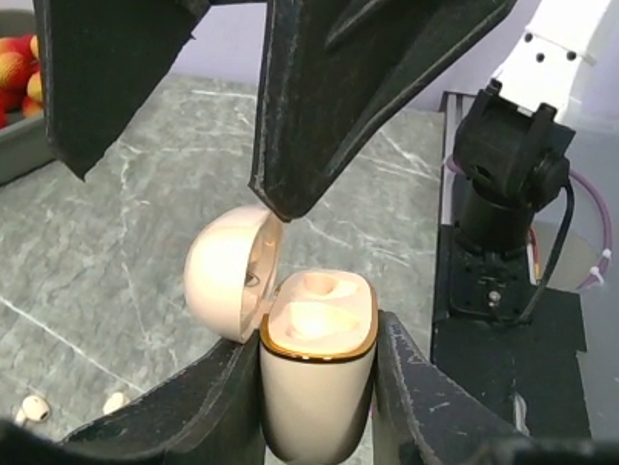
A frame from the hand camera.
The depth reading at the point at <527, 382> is forty-four centimetres.
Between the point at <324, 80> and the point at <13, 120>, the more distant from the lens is the point at <13, 120>.
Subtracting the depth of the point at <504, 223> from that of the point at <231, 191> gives ten centimetres.
